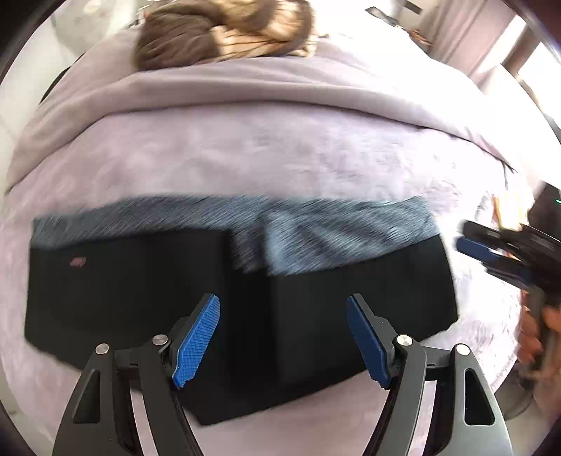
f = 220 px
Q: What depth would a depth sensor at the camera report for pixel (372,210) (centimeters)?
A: 23.0 cm
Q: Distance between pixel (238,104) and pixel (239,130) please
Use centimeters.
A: 6.7 cm
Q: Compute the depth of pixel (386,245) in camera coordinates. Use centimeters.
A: 22.0 cm
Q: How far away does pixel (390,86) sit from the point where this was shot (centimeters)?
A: 32.7 cm
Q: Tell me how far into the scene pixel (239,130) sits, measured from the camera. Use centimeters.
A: 24.2 cm
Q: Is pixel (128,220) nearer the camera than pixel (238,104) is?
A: yes
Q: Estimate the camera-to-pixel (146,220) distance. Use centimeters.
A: 18.8 cm
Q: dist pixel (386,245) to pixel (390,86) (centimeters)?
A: 35.7 cm
